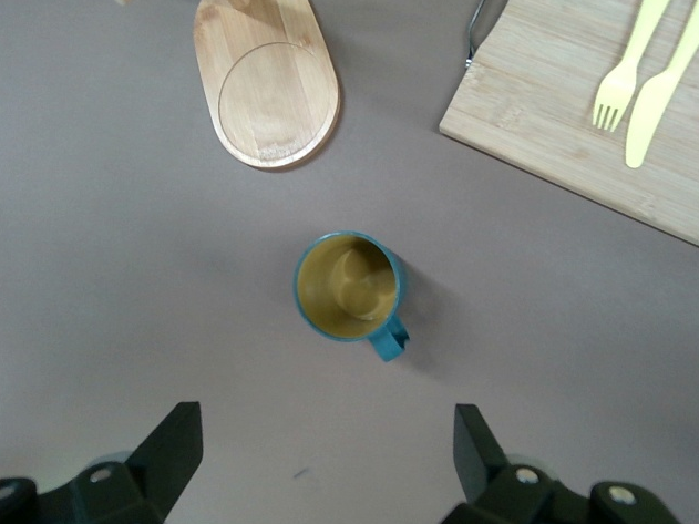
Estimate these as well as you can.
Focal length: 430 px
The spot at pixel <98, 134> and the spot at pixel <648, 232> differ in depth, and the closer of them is the spot at pixel <648, 232>.
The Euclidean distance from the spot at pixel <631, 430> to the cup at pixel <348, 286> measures 0.277 metres.
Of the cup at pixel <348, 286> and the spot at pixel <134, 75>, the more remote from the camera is the spot at pixel <134, 75>.
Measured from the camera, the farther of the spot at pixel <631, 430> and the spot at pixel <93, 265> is the spot at pixel <93, 265>.
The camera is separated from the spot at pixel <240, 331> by 0.445 metres.
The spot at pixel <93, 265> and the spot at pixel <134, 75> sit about 0.220 metres from each other.
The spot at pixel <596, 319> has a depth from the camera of 0.368 metres.
